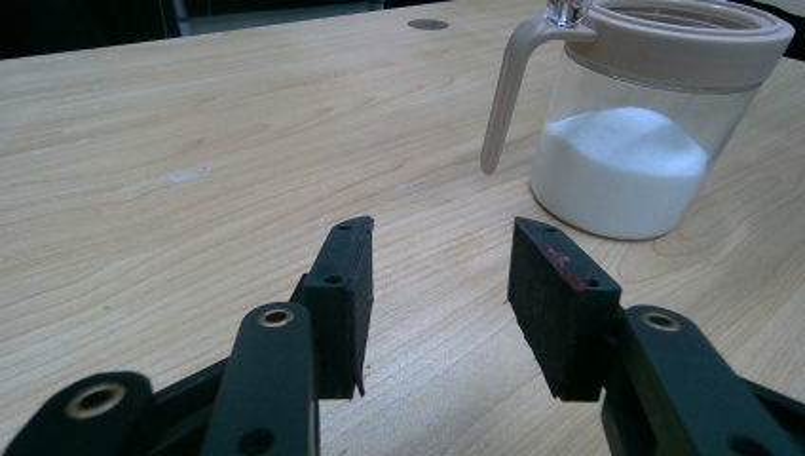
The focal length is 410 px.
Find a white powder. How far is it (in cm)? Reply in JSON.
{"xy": [619, 173], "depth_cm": 18.0}
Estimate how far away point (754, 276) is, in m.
0.183
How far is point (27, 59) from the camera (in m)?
0.359
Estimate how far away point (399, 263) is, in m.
0.184
